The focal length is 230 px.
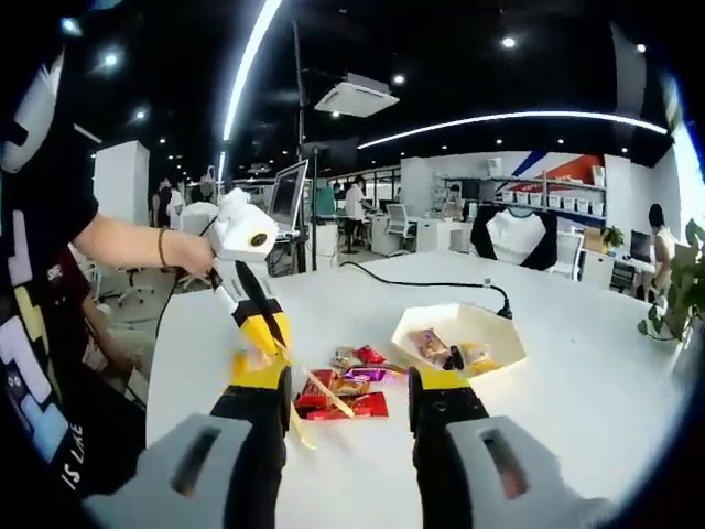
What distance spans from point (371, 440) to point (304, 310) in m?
0.315

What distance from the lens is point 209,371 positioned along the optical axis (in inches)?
9.62

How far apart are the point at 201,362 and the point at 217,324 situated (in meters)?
0.118

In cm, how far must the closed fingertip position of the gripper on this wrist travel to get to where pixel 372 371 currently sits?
14.0

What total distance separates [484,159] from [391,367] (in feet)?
18.199

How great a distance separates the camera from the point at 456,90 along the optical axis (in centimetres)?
247.9

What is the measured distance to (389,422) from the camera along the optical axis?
19.1cm

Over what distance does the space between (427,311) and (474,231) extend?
2.857ft

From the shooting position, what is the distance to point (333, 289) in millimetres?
575

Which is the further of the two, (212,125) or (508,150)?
(508,150)

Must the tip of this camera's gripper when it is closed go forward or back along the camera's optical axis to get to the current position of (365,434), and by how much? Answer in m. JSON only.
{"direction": "forward", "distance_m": 0.050}

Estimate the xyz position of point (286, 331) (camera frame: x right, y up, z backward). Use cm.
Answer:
(-7.5, -8.2, -26.4)

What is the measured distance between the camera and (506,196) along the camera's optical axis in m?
3.919

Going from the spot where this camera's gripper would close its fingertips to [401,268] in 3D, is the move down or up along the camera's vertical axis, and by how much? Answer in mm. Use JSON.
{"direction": "up", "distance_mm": 38}

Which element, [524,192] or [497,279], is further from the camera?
[524,192]

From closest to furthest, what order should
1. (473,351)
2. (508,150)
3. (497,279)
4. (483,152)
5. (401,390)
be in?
(401,390), (473,351), (497,279), (508,150), (483,152)

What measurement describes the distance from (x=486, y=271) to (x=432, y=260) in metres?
0.226

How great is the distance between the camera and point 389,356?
0.306 metres

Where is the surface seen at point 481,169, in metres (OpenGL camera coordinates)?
(2.985, 2.122, -4.311)

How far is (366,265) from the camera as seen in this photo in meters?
0.816

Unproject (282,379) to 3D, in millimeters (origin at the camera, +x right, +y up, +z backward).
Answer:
(-28, -49, -86)

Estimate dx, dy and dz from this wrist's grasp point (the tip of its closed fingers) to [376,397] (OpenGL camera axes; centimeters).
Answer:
(1.7, -8.9, -9.1)

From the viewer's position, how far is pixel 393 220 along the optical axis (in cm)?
392.7

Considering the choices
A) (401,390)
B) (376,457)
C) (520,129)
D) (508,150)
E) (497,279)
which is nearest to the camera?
(376,457)

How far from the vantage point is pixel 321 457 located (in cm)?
14.9

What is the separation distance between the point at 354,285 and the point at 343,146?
162.4 centimetres

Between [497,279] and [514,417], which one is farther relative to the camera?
[497,279]
